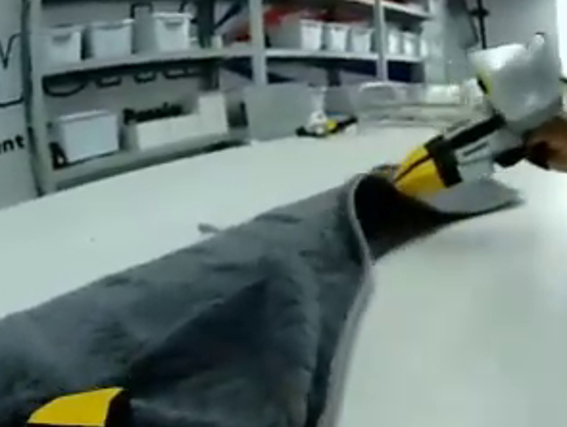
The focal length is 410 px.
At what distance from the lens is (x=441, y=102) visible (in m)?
1.164

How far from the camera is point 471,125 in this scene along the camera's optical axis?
1.188ft

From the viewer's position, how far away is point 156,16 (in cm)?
215.9

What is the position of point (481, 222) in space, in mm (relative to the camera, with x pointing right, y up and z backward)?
(227, -10, -432)

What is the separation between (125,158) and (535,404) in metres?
2.412

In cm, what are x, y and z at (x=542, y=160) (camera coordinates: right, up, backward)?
(24.7, 5.3, -33.4)

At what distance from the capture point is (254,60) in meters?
2.651

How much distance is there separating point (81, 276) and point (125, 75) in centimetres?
266.1

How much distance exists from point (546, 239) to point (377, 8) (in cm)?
369.8

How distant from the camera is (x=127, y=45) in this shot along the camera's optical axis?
2.211 m

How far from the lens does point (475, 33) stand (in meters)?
1.984

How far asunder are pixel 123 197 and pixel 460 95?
0.971 metres

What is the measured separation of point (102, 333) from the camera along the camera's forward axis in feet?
0.911

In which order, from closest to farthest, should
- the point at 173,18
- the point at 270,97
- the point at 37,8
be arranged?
the point at 37,8
the point at 173,18
the point at 270,97

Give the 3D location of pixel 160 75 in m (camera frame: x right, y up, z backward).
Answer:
(-0.954, 1.019, -2.871)

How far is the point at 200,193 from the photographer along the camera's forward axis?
745mm

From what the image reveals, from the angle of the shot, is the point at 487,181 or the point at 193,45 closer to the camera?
the point at 487,181

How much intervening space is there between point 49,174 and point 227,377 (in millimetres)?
2100

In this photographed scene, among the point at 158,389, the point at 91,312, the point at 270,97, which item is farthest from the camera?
the point at 270,97

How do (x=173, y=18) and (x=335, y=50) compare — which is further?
(x=335, y=50)

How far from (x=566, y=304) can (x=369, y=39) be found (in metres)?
3.747

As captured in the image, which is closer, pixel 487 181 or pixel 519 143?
pixel 519 143

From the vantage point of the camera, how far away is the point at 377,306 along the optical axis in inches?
11.55
